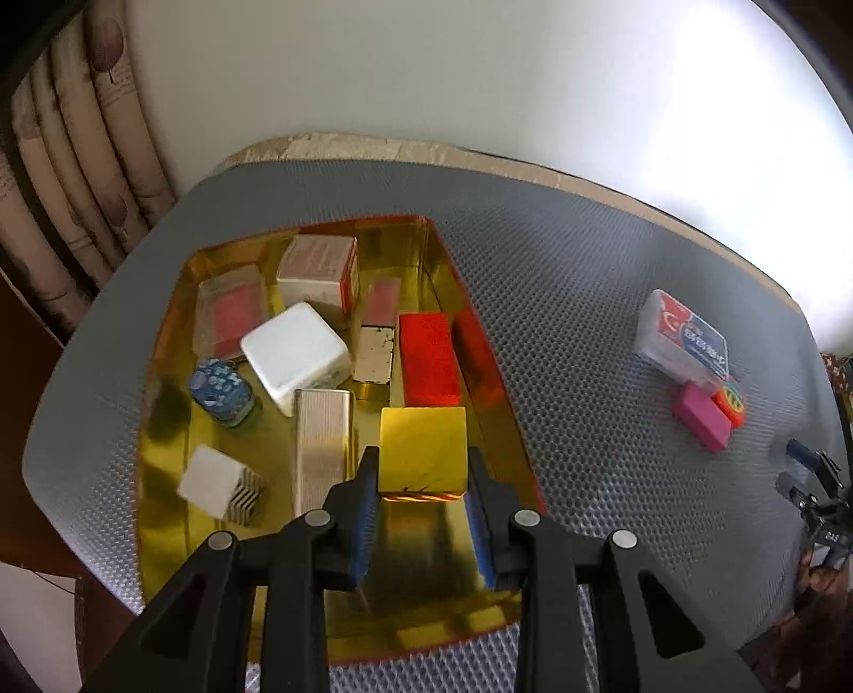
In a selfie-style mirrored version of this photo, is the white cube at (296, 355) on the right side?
yes
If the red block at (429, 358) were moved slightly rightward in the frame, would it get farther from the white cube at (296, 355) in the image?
yes
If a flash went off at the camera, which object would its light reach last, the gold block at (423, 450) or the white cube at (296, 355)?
the white cube
